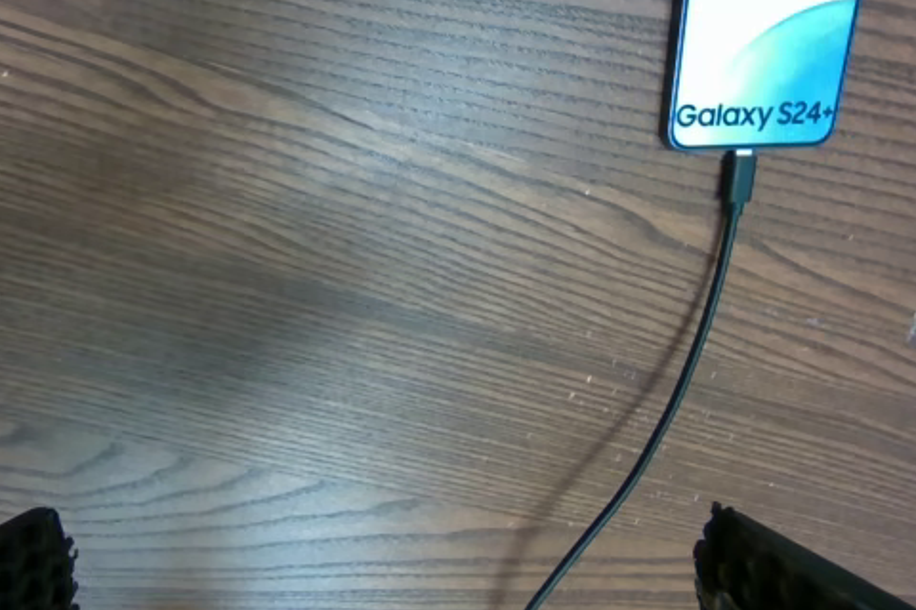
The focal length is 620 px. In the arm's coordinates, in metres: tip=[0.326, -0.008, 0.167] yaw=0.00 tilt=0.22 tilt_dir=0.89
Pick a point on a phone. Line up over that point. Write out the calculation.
Phone: pixel (762, 31)
Where the gripper would land: (307, 289)
Offset right in the image ≈ 0.182 m
Offset up in the image ≈ 0.106 m
Image right, in the arm's axes = (cos(yaw), sin(yaw)) = (cos(0.00), sin(0.00)) = (1.000, 0.000)
Image up, in the arm's axes = (-sin(yaw), cos(yaw)) = (0.000, 1.000)
Move = offset right · image right + offset up · image up = 0.182 · (1.000, 0.000) + 0.106 · (0.000, 1.000) = (0.182, 0.106) m
New position = tip + move = (0.326, -0.008) + (0.182, 0.106) = (0.508, 0.098) m
Length of the move = √(0.182² + 0.106²) = 0.211 m
Lined up already (within 0.02 m)? 0.211 ≥ 0.02, so no
